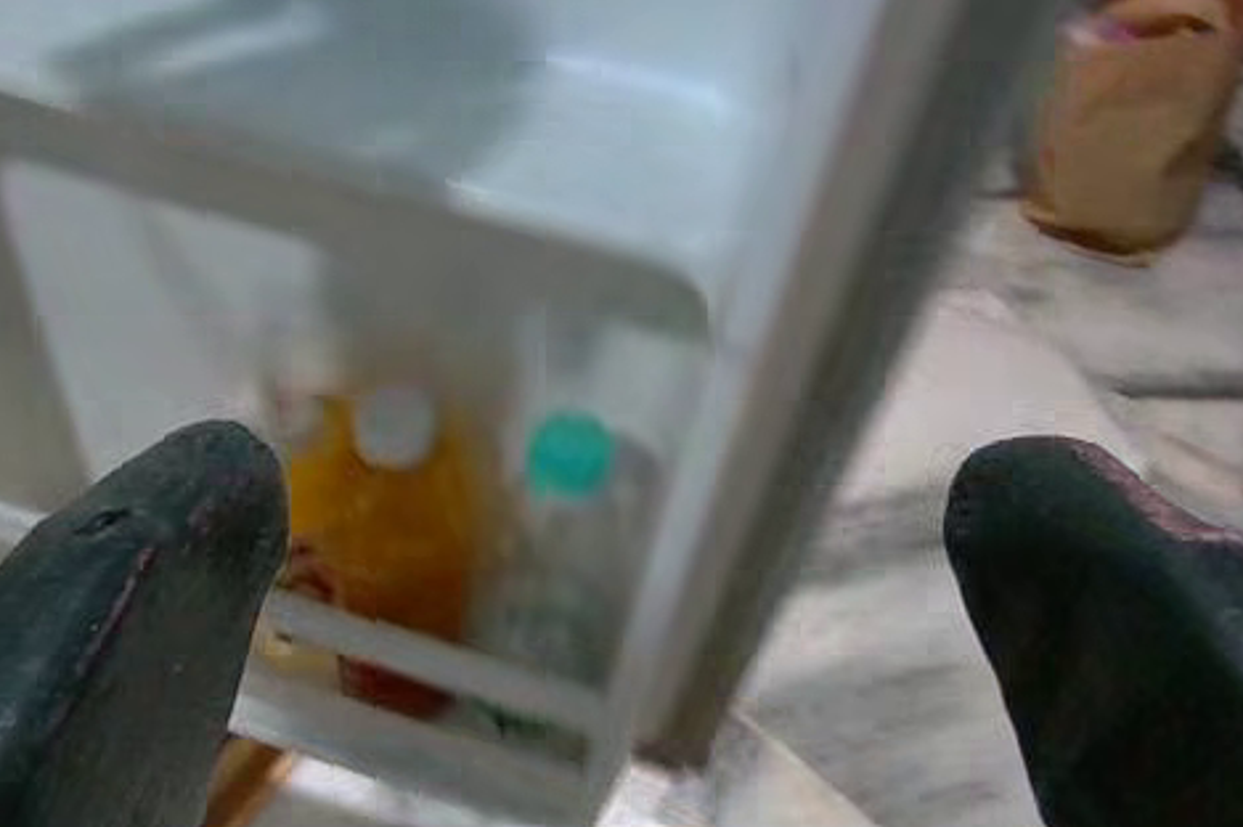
### In image coordinates, is the orange bottle located right or left of the blue cap at (573, 449)?
(A) left (B) right
(A)

### In the robot's view, is the blue cap at (573, 449) wider than 0.07m?
(A) Yes (B) No
(B)

